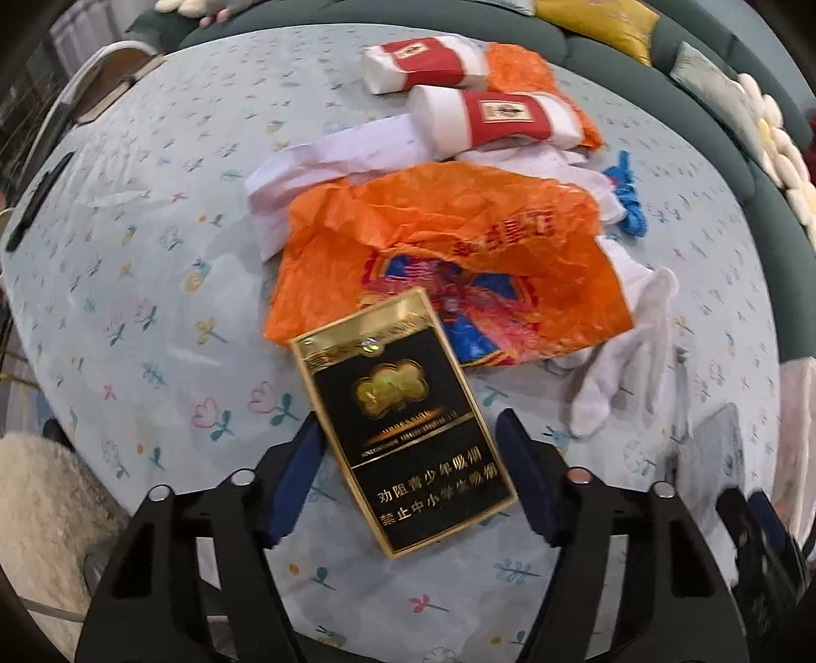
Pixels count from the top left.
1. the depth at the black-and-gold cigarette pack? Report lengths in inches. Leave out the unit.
4.3
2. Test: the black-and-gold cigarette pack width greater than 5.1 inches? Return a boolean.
false
